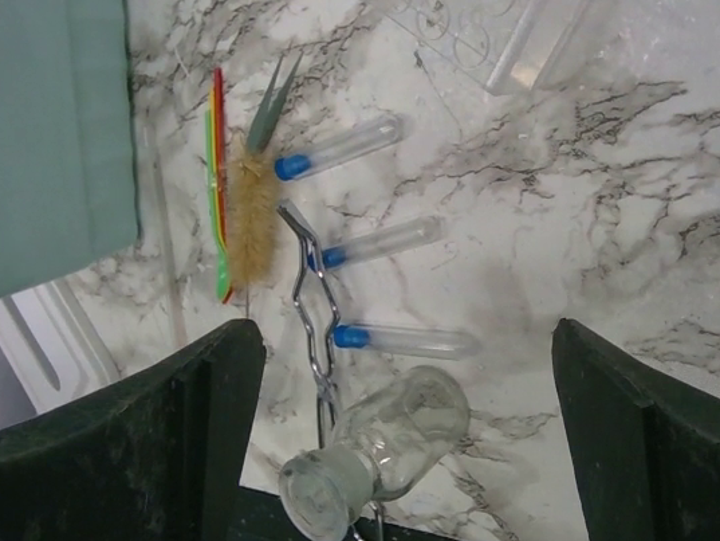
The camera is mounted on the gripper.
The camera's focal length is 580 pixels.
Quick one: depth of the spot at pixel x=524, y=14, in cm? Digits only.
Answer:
21.1
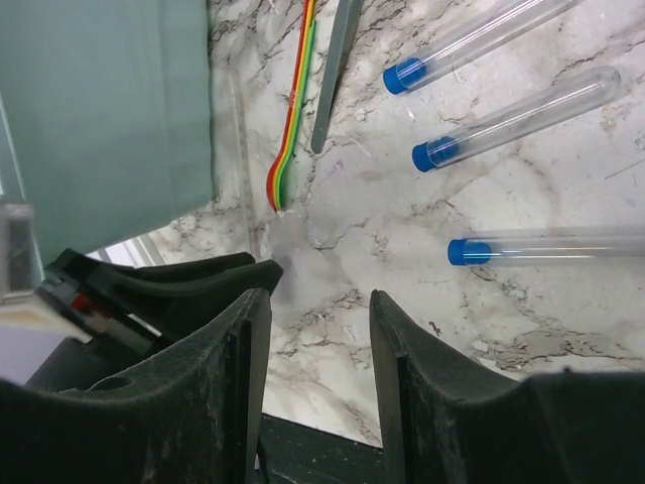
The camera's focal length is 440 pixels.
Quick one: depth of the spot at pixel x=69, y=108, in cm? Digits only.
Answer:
24.6
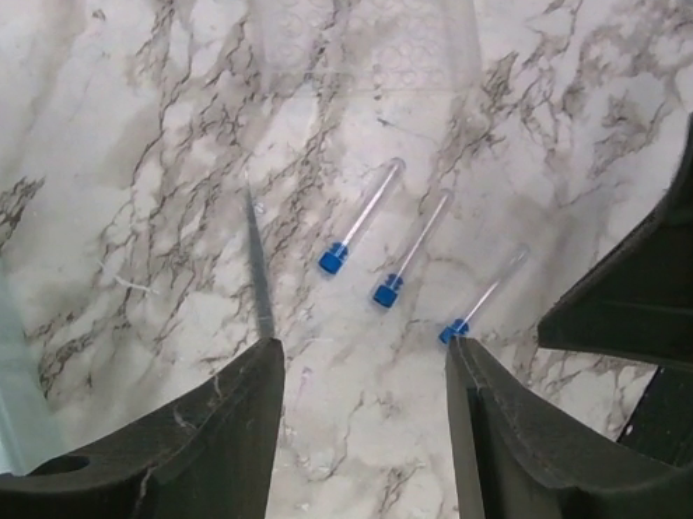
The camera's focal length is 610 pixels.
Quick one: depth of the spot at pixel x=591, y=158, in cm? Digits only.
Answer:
41.0
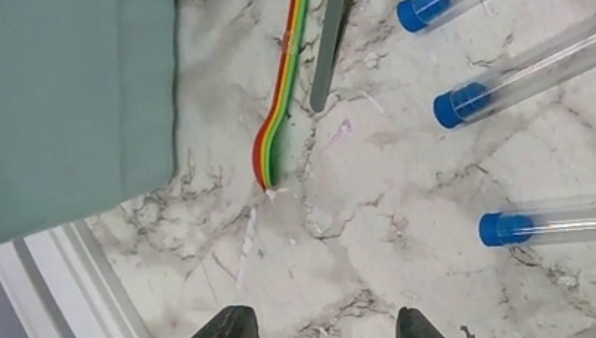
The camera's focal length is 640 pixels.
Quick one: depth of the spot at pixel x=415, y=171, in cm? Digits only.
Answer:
26.6
